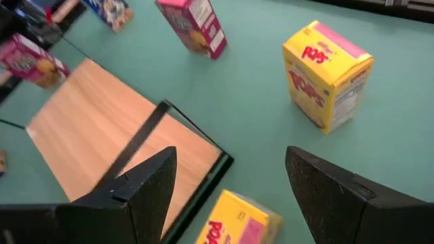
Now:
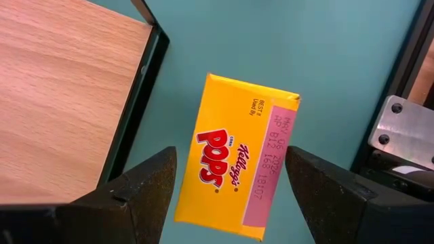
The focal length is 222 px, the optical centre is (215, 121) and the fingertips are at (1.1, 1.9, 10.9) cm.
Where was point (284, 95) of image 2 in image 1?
[258, 213]
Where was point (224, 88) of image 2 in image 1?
[229, 200]
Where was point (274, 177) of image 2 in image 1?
out of view
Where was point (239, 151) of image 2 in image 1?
[226, 238]
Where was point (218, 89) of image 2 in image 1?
[226, 199]
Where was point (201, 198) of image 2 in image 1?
out of view
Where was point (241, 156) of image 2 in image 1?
[226, 241]
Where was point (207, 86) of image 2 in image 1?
[221, 196]
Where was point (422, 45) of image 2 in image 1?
out of view
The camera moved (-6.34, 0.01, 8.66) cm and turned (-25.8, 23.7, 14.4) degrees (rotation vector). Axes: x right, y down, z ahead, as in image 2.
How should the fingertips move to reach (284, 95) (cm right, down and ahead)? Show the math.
Match in image 1: (258, 213)
Lens distortion: small
With the camera's turn undone = (258, 213) rotated by (25.8, -23.7, -14.4) degrees = (172, 107)
Parallax in x = 172 - 284 = -112 px
Pixels from centre = 172 - 215 = -43 px
Depth = (focal length * move right - pixels from centre * move ahead) / parallax = (222 * (-6.34) - (-43) * 8.66) / (-112) = (-1407.48 - (-372.38)) / (-112) = -1035.1 / (-112) = 9.2 cm
Right of the camera = (x - centre x) * depth / focal length = (284 - 215) * 9.2 / 222 = 2.9 cm
Down from the camera = (y - centre y) * depth / focal length = (95 - 121) * 9.2 / 222 = -1.1 cm
Offset = (right, down, depth) - fingertips = (2.9, -1.1, 9.2) - (1.1, 1.9, 10.9) = (1.8, -3.0, -1.7) cm
Between the fingers? no
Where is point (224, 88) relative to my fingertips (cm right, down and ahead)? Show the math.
Match in image 1: (229, 200)
Lens distortion: small
With the camera's turn undone = (229, 200) rotated by (25.8, -23.7, -14.4) degrees = (142, 104)
Parallax in x = 142 - 224 = -82 px
Pixels from centre = 142 - 215 = -73 px
Depth = (focal length * move right - pixels from centre * move ahead) / parallax = (222 * (-6.34) - (-73) * 8.66) / (-82) = (-1407.48 - (-632.18)) / (-82) = -775.3 / (-82) = 9.5 cm
Right of the camera = (x - centre x) * depth / focal length = (224 - 215) * 9.5 / 222 = 0.4 cm
Down from the camera = (y - centre y) * depth / focal length = (88 - 121) * 9.5 / 222 = -1.4 cm
Offset = (right, down, depth) - fingertips = (0.4, -1.4, 9.5) - (1.1, 1.9, 10.9) = (-0.7, -3.3, -1.4) cm
Between the fingers? no
